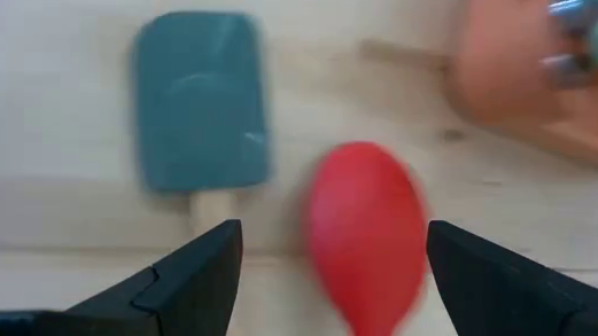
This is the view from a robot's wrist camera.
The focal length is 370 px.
Is the spot at (31, 120) more distant from the camera than 40cm?
[A] Yes
[B] No
Answer: [B]
Tell me if the spot at (393, 245) is nearer to the camera than 40cm.
[A] No
[B] Yes
Answer: [B]
How far into the scene is the spot at (12, 49), counting from the camera?
[A] 16.1cm
[B] 22.7cm
[C] 8.0cm
[D] 11.4cm
Answer: [A]
For this image, determine the depth of the spot at (468, 296).
[A] 1.8cm
[B] 8.4cm
[C] 0.8cm
[D] 3.9cm
Answer: [B]
What depth does the camera see the spot at (457, 314) at?
[A] 13.3cm
[B] 9.0cm
Answer: [B]
Please estimate how far the spot at (393, 245) lies from the spot at (468, 296).
[A] 16.2cm
[B] 5.0cm
[C] 2.8cm
[D] 9.0cm
Answer: [D]
Tell me the distance between the spot at (157, 151) and the spot at (457, 314).
[A] 13.8cm
[B] 48.2cm
[C] 7.4cm
[D] 25.8cm
Answer: [A]
Tell me the distance from the viewpoint to the spot at (144, 218).
[A] 34.7cm
[B] 17.4cm
[C] 8.7cm
Answer: [B]
